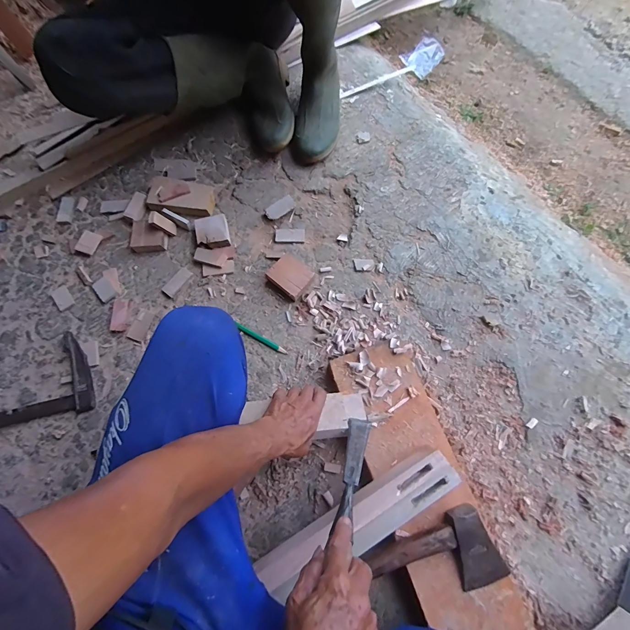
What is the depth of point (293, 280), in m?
0.698
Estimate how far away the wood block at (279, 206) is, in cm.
78.1
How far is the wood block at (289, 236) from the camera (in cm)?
78.0
